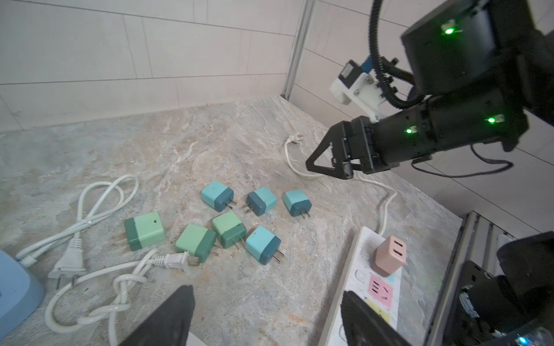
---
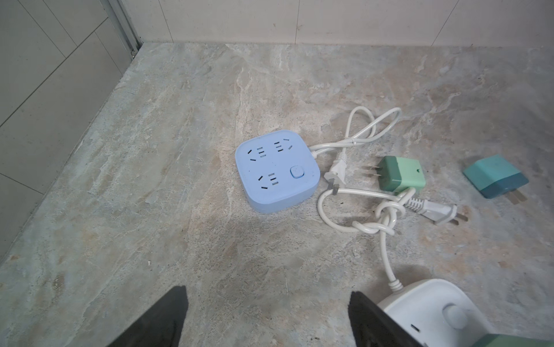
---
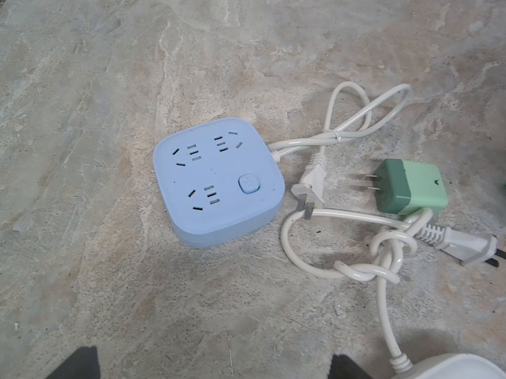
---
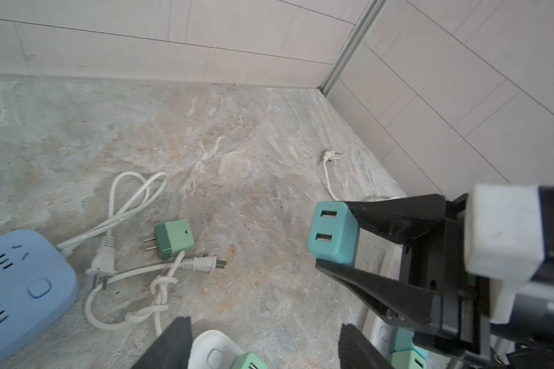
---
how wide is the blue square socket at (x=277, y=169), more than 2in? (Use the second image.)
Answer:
Yes
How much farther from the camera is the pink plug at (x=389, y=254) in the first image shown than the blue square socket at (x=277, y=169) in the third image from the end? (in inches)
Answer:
1.5in
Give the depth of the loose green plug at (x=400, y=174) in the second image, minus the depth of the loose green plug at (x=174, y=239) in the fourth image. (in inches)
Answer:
-3.5in
